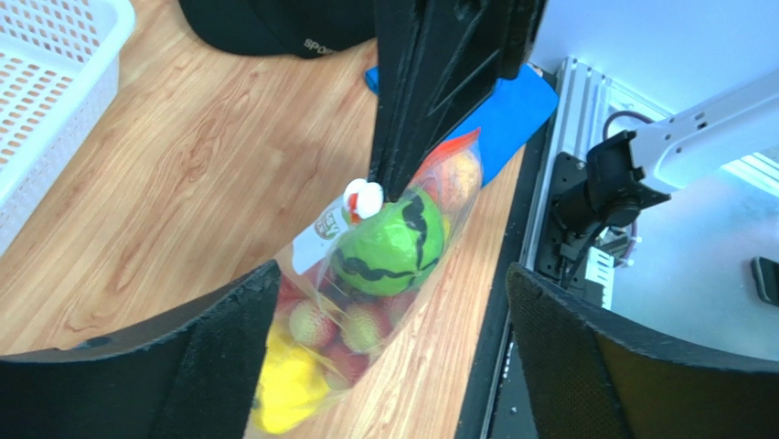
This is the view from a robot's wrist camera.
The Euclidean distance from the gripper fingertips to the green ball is 1.0 inches.
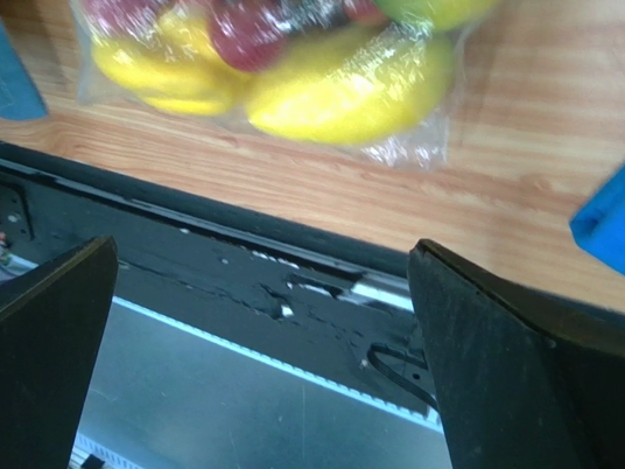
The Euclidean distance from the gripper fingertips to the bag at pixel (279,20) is 5.1 inches.
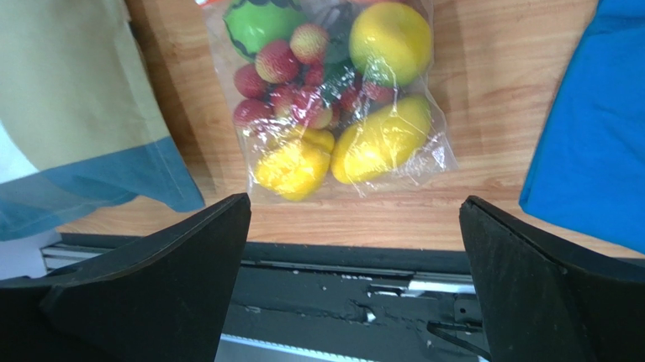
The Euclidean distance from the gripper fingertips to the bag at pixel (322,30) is 9.0 inches.
